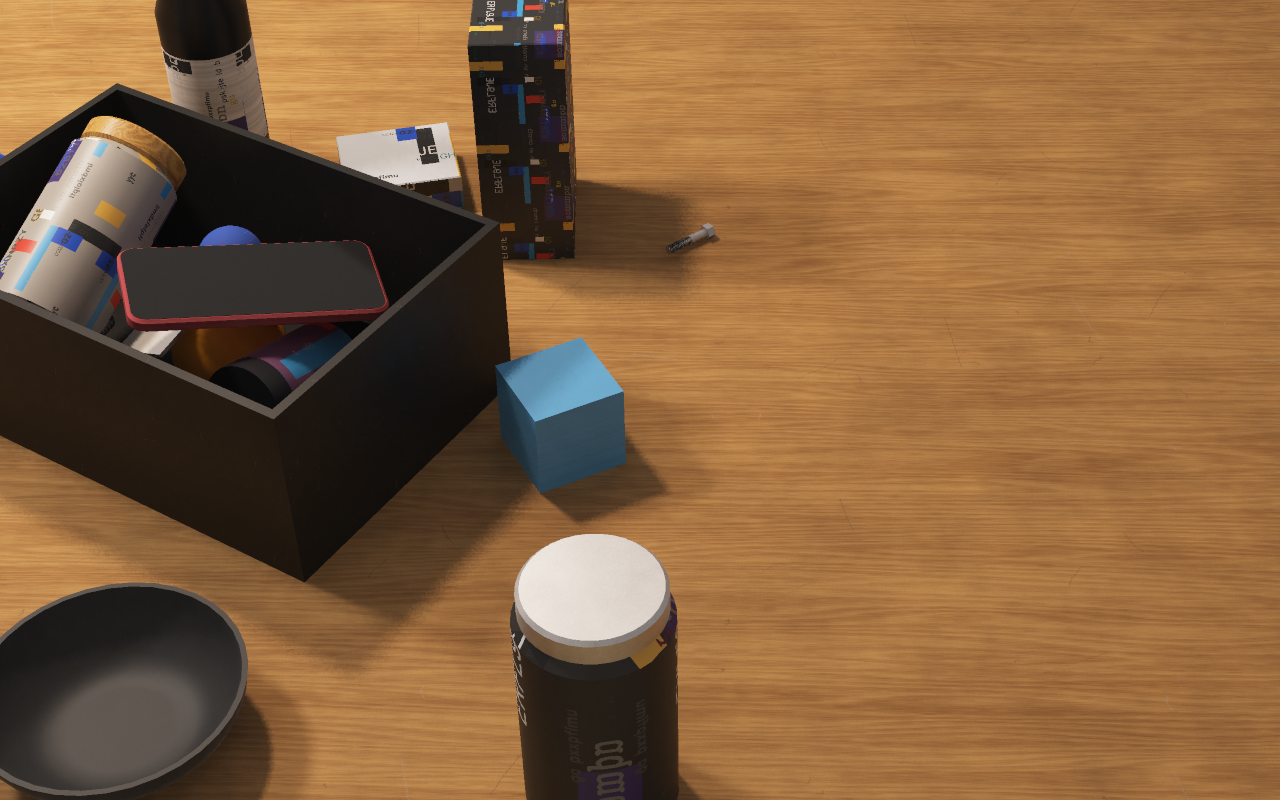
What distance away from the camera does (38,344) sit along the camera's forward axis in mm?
1079

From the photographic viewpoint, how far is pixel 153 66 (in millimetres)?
1489

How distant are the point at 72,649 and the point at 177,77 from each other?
0.438 metres

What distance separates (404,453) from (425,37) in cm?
50.8

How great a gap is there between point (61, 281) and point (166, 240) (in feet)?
0.640

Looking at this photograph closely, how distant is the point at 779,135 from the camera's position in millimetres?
1400

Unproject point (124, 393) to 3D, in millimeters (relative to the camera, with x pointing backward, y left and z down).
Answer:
(-1059, 281, -4)

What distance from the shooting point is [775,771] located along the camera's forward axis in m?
0.965

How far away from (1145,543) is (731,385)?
26.6cm

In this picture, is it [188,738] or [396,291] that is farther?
[396,291]

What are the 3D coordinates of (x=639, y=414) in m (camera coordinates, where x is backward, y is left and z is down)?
(-1.171, 0.000, 0.009)

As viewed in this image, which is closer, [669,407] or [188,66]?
[669,407]

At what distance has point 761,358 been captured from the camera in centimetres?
120.9

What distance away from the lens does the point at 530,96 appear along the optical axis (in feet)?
3.966

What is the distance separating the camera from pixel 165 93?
1.459 m

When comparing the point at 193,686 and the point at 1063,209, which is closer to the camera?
the point at 193,686

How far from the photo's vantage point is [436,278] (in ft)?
3.545
